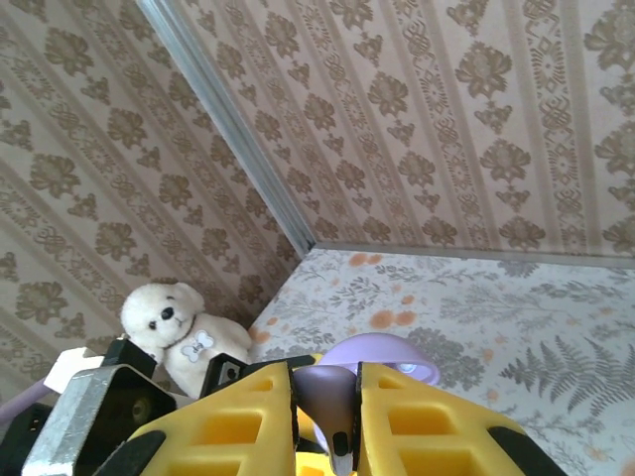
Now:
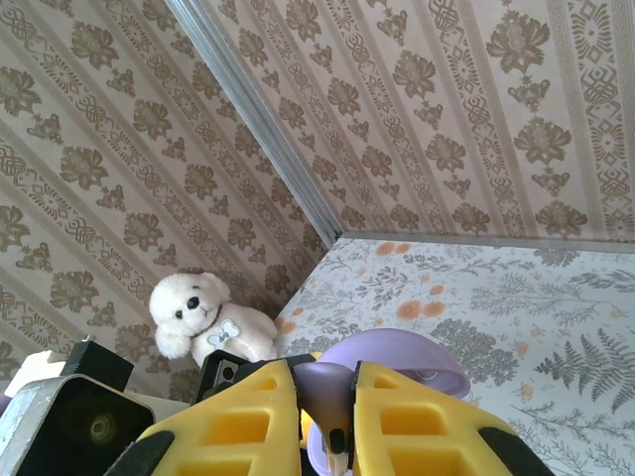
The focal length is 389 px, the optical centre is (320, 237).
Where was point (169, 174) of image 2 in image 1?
[143, 183]
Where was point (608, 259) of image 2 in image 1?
[564, 270]
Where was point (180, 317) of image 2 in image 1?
[153, 328]
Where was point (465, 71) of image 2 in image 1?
[436, 94]
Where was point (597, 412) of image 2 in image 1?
[555, 412]
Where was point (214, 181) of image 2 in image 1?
[189, 191]
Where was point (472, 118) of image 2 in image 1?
[442, 137]
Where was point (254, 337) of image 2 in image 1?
[228, 347]
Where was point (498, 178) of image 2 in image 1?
[465, 193]
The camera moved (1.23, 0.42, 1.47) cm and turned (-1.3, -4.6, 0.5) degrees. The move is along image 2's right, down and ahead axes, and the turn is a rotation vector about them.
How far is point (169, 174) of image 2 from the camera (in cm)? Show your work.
Same point in image 1: (143, 183)
Lens distortion: small
Corrected for the turn = (143, 183) rotated by (1.3, 4.6, -0.5) degrees = (178, 177)
Shift in x = 178 − 169 = 9 px, too small to triangulate
Estimated depth ≈ 69.9 cm
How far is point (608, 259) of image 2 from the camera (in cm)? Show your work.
Same point in image 1: (564, 270)
Lens distortion: small
Corrected for the turn = (564, 270) rotated by (1.3, 4.6, -0.5) degrees = (610, 260)
Shift in x = 610 − 608 = 2 px, too small to triangulate
Estimated depth ≈ 50.9 cm
